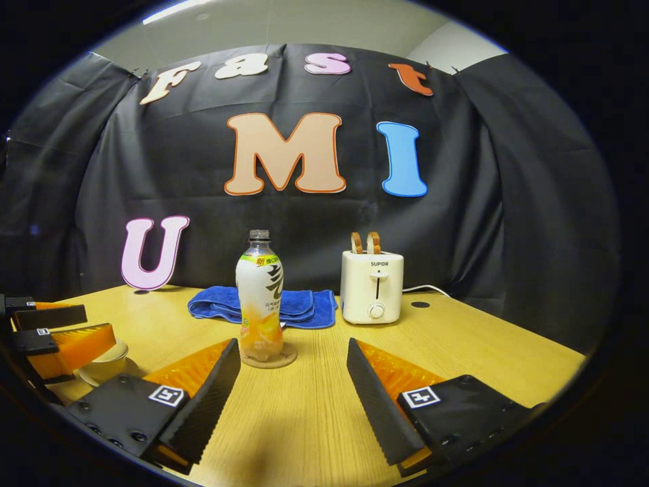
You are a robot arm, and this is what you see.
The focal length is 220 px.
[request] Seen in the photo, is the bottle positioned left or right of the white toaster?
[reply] Left
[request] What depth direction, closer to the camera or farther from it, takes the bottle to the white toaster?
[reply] Farther
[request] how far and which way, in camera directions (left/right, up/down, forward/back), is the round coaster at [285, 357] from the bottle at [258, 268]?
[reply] 2.8 cm to the right; 15.7 cm down; 3.3 cm forward
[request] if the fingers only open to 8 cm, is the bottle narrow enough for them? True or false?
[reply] True
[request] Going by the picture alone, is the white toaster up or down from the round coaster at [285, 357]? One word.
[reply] Up
